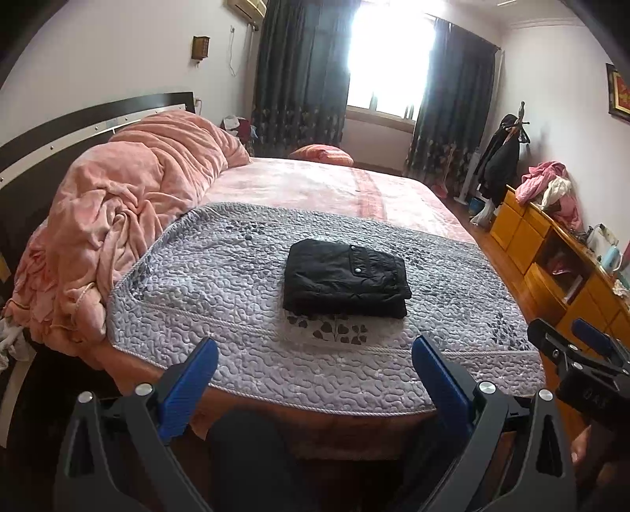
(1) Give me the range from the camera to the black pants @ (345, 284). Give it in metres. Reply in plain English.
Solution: Estimated at 0.57 m.
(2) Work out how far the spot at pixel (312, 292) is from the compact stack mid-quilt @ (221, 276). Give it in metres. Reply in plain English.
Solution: I get 0.27 m.
